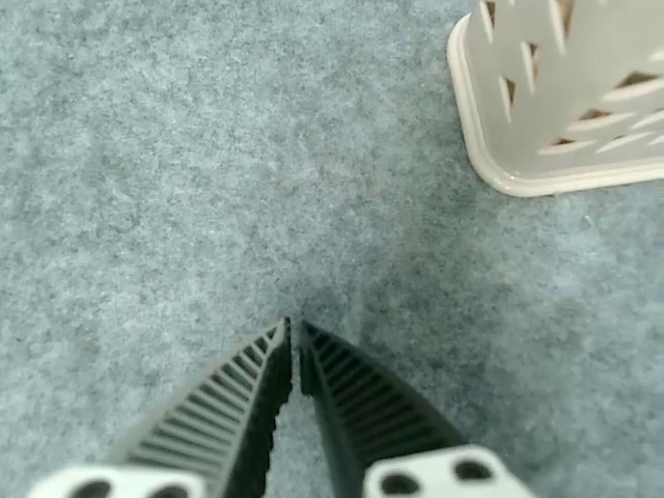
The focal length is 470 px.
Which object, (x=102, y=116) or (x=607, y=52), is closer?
(x=607, y=52)

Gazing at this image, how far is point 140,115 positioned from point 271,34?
5.0 cm

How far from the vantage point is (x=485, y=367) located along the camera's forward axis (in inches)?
5.70

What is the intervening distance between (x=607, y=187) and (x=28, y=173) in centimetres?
18.3

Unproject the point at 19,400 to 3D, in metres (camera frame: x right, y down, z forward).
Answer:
(-0.088, 0.046, 0.138)

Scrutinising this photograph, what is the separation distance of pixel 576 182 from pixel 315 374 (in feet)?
0.339

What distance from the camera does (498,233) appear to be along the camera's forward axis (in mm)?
151

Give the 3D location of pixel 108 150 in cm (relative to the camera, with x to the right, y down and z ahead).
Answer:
(-6.6, -2.9, 14.8)

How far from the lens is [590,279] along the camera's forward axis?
0.492ft

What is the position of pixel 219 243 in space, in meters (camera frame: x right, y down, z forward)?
(-0.032, 0.000, 0.147)

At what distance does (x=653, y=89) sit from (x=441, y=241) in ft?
0.226

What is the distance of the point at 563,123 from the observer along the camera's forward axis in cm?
11.1

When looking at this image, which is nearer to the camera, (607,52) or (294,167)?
(607,52)

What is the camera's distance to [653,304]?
15.0cm

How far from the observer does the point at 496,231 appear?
151 mm

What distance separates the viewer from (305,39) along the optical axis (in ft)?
0.514

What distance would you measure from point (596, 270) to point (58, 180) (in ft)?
0.559

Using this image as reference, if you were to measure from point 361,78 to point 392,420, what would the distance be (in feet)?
0.361

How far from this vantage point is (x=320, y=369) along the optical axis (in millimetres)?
107

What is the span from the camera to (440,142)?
0.154m

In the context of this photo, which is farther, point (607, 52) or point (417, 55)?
point (417, 55)
